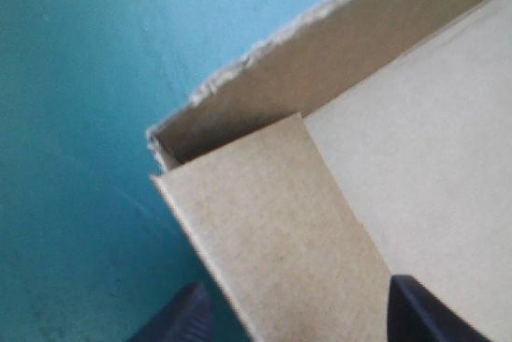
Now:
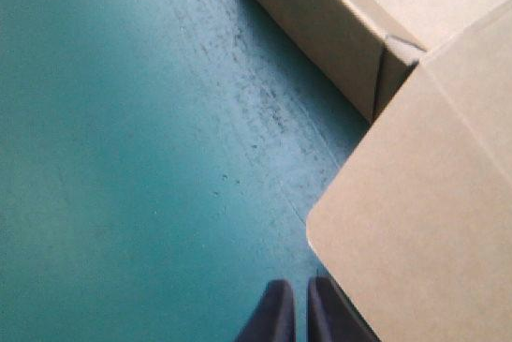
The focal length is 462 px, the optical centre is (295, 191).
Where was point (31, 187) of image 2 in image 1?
out of view
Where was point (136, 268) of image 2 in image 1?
out of view
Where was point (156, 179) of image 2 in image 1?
out of view
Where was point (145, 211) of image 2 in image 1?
out of view
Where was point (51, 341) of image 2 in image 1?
out of view
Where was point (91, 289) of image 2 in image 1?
out of view
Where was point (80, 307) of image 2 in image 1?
out of view
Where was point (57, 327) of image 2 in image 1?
out of view
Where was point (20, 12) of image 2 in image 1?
out of view
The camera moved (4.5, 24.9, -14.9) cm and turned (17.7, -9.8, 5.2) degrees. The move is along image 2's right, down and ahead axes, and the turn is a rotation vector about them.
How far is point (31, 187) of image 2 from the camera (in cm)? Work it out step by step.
In image 1: out of view, so can't triangulate
Estimated depth ≈ 33.5 cm
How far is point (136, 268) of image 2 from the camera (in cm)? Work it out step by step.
In image 1: out of view, so can't triangulate
Estimated depth ≈ 30.7 cm
